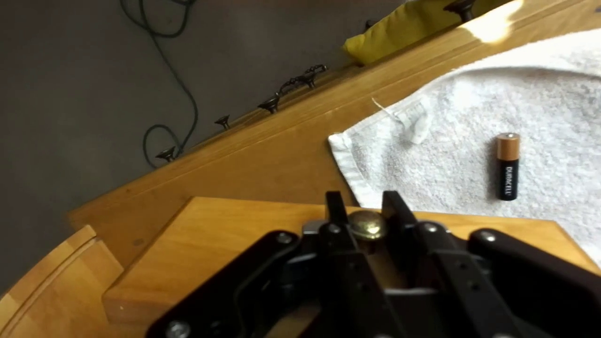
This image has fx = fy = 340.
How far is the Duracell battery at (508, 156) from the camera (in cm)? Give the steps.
Physical size ≈ 5.0 cm
Edge pixels: (508, 133), (508, 200)
Apparent size = 200 - 133 = 67 px
Depth = focal length * physical size / apparent size = 340 * 5.0 / 67 = 25.4 cm
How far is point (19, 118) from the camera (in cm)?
155.0
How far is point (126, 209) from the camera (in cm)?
40.2
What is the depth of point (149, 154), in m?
1.42
